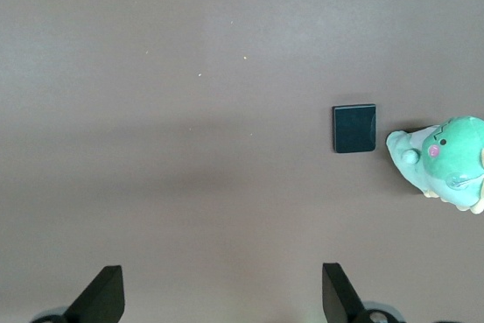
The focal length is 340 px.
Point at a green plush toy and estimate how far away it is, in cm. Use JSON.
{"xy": [458, 161], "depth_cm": 43.5}
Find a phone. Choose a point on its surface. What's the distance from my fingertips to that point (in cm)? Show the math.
Where the fingertips would meet: at (223, 270), depth ~ 16.4 cm
Phone: at (353, 120), depth ~ 58.8 cm
Forward = object depth - fingertip depth = 58.8 - 16.4 = 42.4 cm
Right of the fingertips ~ 19.8 cm
Down from the fingertips ~ -10.7 cm
Straight-line distance = sqrt(forward**2 + right**2 + down**2) = sqrt(42.4**2 + 19.8**2 + (-10.7)**2) = 48.0 cm
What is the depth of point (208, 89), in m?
0.593
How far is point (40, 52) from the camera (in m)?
0.588
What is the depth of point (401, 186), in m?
0.619
